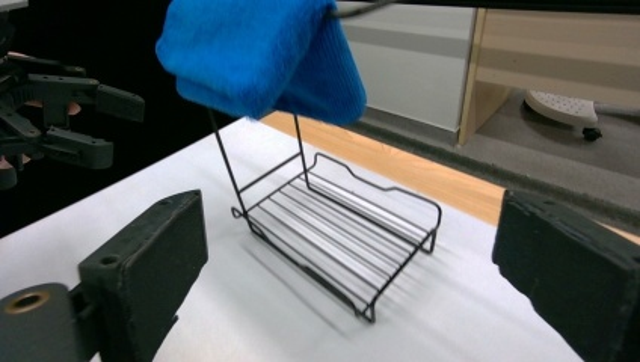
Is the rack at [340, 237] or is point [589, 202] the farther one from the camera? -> point [589, 202]
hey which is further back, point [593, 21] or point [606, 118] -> point [606, 118]
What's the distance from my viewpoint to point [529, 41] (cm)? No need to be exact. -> 115
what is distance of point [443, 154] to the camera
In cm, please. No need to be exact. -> 150
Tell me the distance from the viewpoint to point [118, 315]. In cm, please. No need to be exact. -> 6
